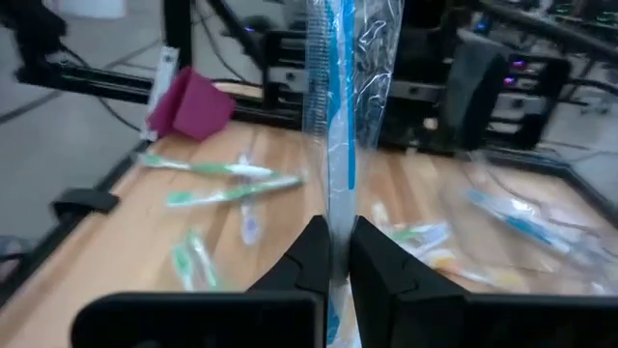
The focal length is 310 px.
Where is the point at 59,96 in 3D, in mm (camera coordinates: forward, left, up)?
(2197, 1762, 558)

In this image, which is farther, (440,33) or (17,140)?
(17,140)

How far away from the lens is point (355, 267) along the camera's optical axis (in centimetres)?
8.6

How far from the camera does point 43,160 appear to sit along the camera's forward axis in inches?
64.28

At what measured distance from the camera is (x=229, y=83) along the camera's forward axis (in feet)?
2.193

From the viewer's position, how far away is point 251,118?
563mm

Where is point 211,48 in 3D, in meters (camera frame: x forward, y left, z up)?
(0.574, 0.178, 0.232)

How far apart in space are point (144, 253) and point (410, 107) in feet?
0.918

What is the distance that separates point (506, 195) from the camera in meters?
0.516

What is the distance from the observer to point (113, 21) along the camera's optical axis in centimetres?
349.7

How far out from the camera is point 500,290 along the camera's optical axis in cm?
35.1

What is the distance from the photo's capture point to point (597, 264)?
1.358 feet

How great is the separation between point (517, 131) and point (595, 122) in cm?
509.8

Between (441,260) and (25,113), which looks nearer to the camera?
(441,260)

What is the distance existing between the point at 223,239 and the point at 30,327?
165 mm

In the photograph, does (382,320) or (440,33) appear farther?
(440,33)

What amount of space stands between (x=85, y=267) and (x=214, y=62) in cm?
43.4

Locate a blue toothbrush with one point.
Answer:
[337,106]
